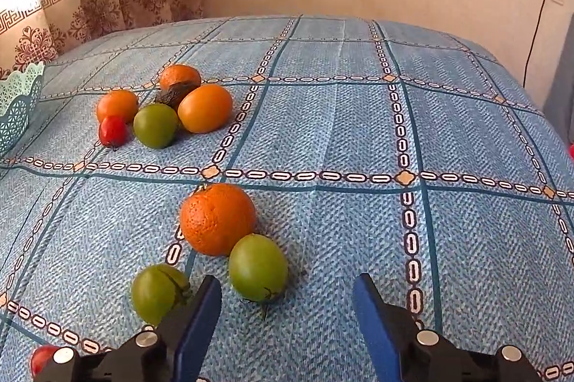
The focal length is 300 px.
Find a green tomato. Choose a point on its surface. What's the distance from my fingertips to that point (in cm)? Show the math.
Where the fingertips would meet: at (289, 286), depth ≈ 12.9 cm
Green tomato: at (256, 264), depth ≈ 12.6 cm
Ahead = object depth - fingertip depth = 12.6 - 12.9 = -0.3 cm
Right of the fingertips ≈ -1.4 cm
Down from the fingertips ≈ -1.1 cm
Straight-line distance = √(ahead² + right² + down²) = √((-0.3)² + (-1.4)² + (-1.1)²) = 1.8 cm
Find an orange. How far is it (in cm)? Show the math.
Pixel: (215, 215)
Edges: (189, 242), (244, 192)
Apparent span = √((244 - 189)² + (242 - 192)²) = 74 px
Physical span ≈ 3.7 cm
Distance from the camera = focal length × physical span / apparent span = 300 × 3.7 / 74 = 15.0 cm
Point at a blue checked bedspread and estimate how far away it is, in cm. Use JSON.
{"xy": [385, 150], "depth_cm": 19.9}
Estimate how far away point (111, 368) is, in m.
0.062
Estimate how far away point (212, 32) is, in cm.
40.1
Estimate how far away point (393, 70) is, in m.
0.268
